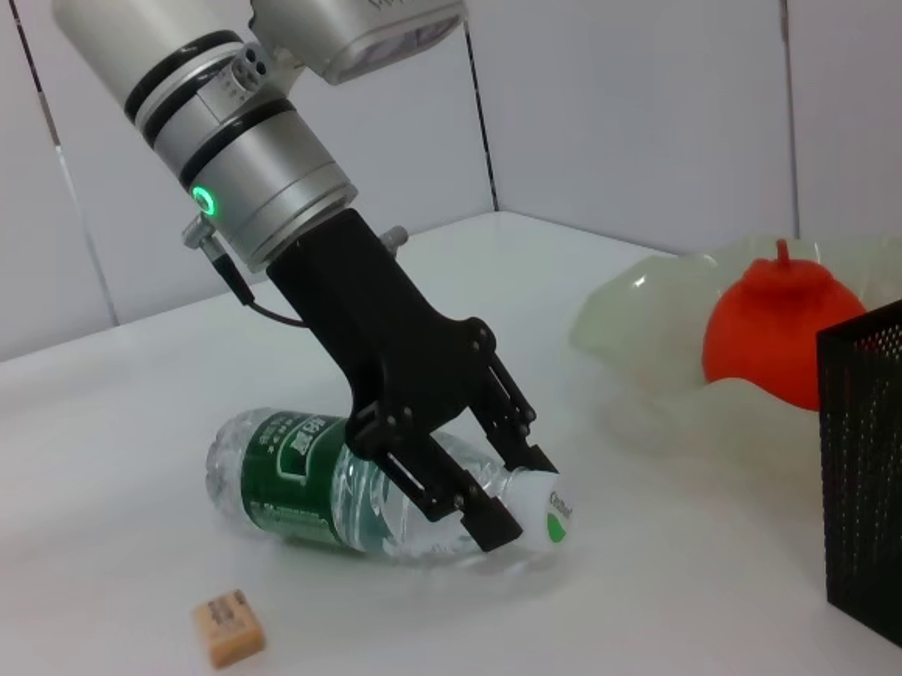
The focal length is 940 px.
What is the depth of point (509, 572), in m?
0.412
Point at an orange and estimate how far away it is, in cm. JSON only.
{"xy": [779, 325], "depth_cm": 48.1}
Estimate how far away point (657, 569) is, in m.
0.395
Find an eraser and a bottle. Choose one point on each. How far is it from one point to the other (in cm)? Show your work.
Eraser: pixel (227, 625), depth ≈ 39.4 cm
Bottle: pixel (316, 476), depth ≈ 42.3 cm
Difference in the image plane ≈ 6.5 cm
Depth difference = 42.3 - 39.4 = 2.9 cm
Distance = √(difference in the image plane² + depth difference²) = √(6.5² + 2.9²) = 7.1 cm
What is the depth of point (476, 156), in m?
0.983
